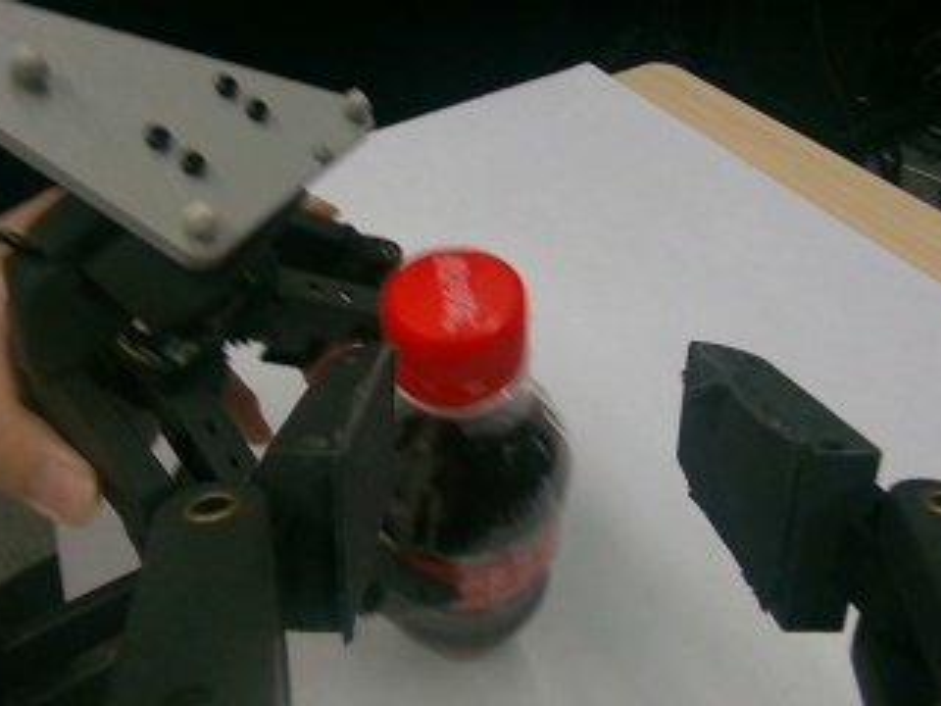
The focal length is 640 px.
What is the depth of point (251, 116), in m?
0.13
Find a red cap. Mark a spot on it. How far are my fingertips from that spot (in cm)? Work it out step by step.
Where the fingertips would meet: pixel (531, 389), depth ≈ 11.2 cm
Red cap: pixel (457, 327), depth ≈ 12.6 cm
Ahead = object depth - fingertip depth = 12.6 - 11.2 = 1.4 cm
Right of the fingertips ≈ -1.4 cm
Down from the fingertips ≈ -1.1 cm
Total distance = √(ahead² + right² + down²) = √(1.4² + (-1.4)² + (-1.1)²) = 2.3 cm
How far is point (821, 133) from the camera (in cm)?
151.0
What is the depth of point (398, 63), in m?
1.28
